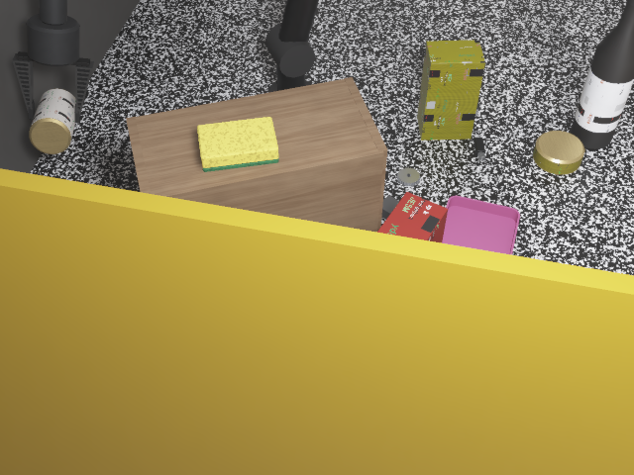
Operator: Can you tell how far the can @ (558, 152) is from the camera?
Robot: Roughly 4.6 ft.
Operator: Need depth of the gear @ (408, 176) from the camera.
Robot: 4.7 ft, roughly.
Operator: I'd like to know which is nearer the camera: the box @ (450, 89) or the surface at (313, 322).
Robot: The surface at (313, 322) is nearer.
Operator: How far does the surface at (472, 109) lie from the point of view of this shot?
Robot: Looks like 4.7 ft.
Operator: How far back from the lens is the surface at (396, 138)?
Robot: Depth: 4.9 ft.
